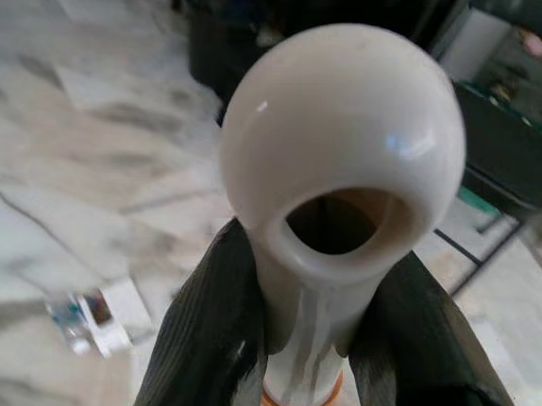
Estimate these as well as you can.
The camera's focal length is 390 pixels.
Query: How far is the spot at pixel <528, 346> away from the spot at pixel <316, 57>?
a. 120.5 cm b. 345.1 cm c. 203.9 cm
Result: a
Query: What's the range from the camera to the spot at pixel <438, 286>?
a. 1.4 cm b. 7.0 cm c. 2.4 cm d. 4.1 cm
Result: b
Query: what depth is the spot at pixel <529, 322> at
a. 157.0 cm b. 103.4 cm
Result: b
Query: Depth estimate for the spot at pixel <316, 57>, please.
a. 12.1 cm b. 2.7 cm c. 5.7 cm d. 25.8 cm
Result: c
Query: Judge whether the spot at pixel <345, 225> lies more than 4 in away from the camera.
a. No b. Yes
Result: a
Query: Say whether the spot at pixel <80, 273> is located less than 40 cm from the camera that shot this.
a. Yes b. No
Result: b
